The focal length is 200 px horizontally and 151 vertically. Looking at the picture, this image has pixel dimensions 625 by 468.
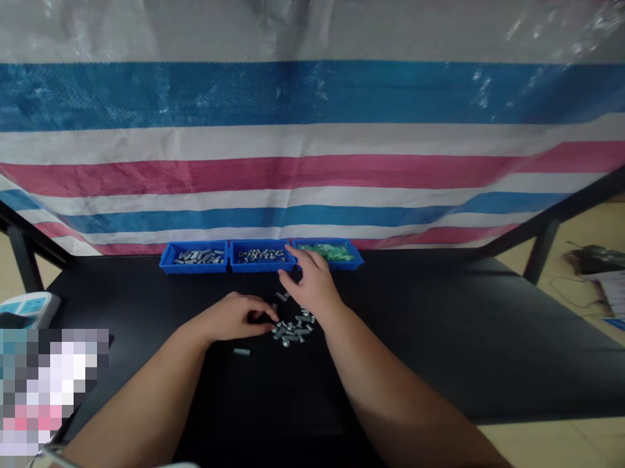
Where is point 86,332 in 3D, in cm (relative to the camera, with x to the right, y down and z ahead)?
(-38.2, 23.2, 25.5)

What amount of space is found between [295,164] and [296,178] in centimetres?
3.2

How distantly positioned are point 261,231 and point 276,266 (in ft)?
0.36

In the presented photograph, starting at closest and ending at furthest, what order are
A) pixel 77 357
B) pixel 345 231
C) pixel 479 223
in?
pixel 77 357 → pixel 345 231 → pixel 479 223

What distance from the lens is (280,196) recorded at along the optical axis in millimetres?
389

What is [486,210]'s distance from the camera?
68.5cm

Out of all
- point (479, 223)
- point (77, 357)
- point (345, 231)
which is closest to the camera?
point (77, 357)

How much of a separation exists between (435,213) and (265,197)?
0.38 metres

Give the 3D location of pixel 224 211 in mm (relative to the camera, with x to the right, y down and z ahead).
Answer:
(-172, -60, 380)

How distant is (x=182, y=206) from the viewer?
1.088 ft

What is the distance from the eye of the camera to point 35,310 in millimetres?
237

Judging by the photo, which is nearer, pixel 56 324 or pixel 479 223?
pixel 56 324

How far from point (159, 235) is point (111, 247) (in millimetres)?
153

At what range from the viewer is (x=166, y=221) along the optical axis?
1.180 ft

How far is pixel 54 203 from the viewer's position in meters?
0.24

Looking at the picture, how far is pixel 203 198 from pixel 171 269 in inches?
8.88

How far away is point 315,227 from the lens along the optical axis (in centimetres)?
50.7

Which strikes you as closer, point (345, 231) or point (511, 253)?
point (345, 231)

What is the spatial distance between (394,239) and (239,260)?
426 mm

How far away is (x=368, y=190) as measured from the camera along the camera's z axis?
0.43 metres

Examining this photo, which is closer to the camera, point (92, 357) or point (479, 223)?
point (92, 357)

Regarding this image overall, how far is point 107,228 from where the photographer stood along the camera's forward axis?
1.060 feet

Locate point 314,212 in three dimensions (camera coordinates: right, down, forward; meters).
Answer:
(0.001, -0.060, 0.452)
